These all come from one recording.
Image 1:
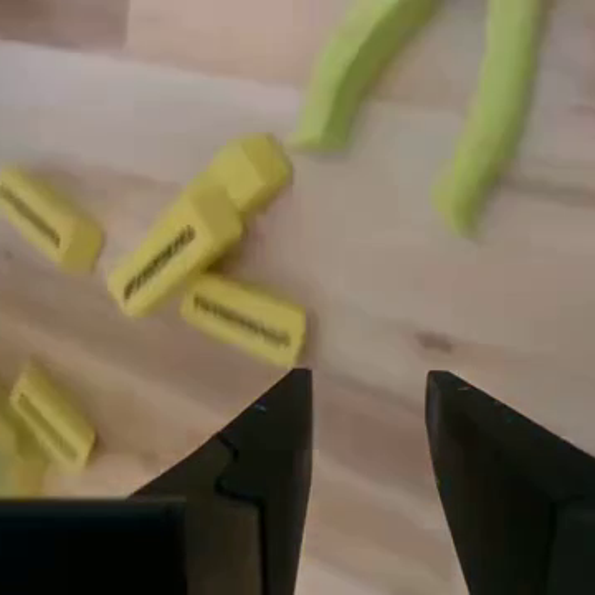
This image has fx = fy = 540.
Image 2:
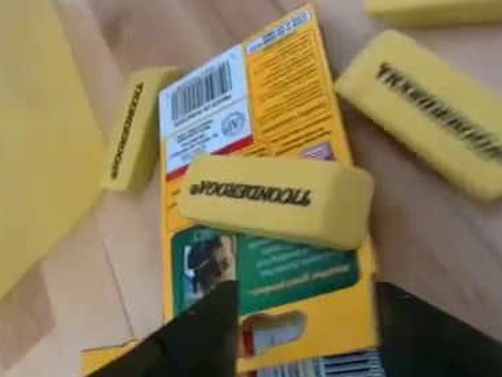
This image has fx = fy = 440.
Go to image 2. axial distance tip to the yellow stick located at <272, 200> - 21 mm
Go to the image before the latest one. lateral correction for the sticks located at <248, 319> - left
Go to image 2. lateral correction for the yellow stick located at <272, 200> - left: 9 mm
